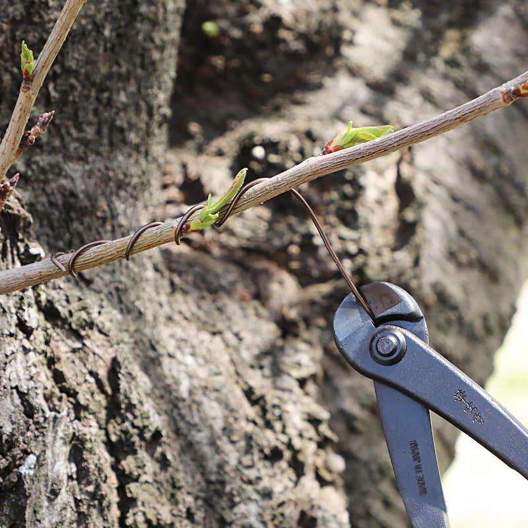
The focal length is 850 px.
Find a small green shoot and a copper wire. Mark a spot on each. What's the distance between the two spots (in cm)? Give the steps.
Small green shoot: at (356, 136), depth ≈ 25.5 cm
Copper wire: at (217, 225), depth ≈ 26.5 cm
Difference across the image ≈ 5.0 cm
Depth difference = 26.5 − 25.5 = 1.0 cm
Straight-line distance = √(difference across the image² + depth difference²) = √(5.0² + 1.0²) = 5.1 cm
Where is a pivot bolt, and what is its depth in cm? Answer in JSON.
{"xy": [388, 346], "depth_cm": 28.7}
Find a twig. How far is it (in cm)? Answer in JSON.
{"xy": [34, 132], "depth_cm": 26.8}
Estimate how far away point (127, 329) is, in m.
0.348
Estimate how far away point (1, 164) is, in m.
0.268
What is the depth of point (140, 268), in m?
0.364
